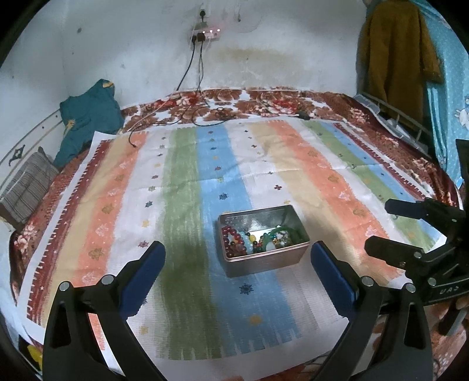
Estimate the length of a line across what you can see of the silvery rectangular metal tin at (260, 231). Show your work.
Actual size ~ 11.2 cm
Opposite edges: (257, 209), (267, 271)
Size in pixels = sqrt((267 - 257)**2 + (271 - 209)**2) = 63 px
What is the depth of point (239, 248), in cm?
32.8
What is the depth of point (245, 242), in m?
0.34
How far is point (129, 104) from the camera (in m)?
0.88
